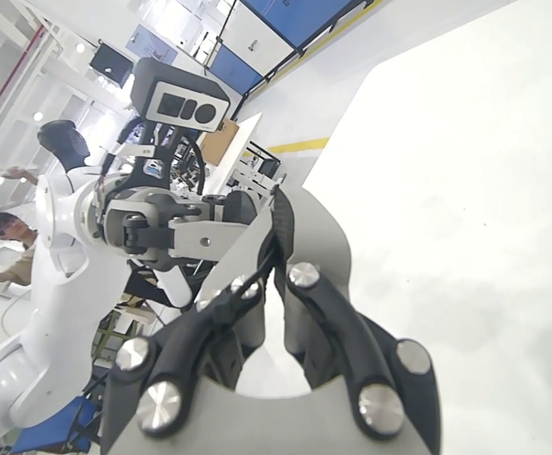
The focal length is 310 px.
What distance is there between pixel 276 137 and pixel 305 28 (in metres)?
1.41

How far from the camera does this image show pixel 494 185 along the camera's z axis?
27.4 centimetres

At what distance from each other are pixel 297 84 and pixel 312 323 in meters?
3.62

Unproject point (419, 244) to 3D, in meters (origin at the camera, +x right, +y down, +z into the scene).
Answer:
(0.161, 0.016, 0.315)

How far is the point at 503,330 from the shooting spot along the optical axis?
221 millimetres

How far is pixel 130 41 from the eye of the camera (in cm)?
438.6

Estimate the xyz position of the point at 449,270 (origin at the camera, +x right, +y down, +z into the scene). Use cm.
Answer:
(16.8, 3.9, 27.4)

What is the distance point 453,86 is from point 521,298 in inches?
11.83

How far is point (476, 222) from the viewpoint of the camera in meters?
0.27

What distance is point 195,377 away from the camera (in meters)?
0.07

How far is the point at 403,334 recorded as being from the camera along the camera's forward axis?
0.28m

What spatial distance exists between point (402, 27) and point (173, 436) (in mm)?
2465

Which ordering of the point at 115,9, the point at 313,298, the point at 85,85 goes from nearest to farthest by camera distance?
1. the point at 313,298
2. the point at 115,9
3. the point at 85,85

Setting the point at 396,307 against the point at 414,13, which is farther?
the point at 414,13

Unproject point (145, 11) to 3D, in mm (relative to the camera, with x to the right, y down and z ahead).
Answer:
(-2232, -3782, 4774)

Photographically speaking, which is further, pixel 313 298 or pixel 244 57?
pixel 244 57

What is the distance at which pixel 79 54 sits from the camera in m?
4.63

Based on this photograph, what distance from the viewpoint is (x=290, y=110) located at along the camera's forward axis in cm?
307.2

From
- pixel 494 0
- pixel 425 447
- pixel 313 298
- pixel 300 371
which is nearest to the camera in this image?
pixel 425 447

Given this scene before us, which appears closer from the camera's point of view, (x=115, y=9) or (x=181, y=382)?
(x=181, y=382)

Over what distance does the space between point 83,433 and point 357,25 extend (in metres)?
3.65

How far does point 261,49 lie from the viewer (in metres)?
3.93

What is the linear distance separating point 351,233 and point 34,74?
20.044 feet
